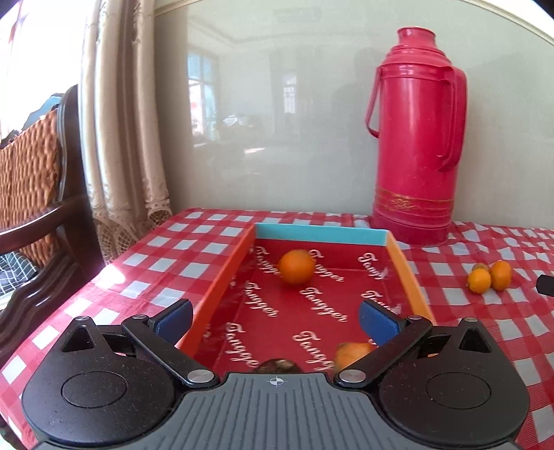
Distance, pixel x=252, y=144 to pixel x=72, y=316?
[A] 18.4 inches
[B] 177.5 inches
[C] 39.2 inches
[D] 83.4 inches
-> A
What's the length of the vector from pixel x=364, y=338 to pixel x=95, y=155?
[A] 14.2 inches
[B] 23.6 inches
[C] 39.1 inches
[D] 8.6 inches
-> B
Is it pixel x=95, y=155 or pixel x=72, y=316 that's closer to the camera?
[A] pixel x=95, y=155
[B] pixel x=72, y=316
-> B
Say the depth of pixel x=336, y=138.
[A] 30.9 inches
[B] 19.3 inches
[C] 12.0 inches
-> B
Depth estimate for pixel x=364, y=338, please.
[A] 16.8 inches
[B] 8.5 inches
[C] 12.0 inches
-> B
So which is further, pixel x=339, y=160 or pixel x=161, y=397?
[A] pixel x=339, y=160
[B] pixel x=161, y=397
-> A
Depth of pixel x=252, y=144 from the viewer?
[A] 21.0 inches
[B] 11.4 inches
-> A
